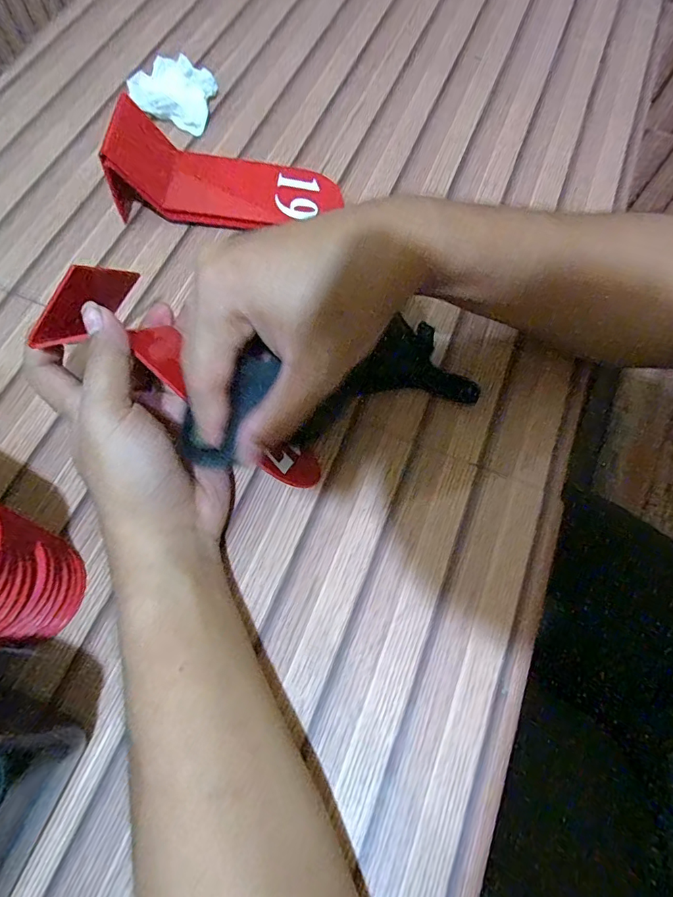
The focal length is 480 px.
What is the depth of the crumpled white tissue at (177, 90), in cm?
40.2
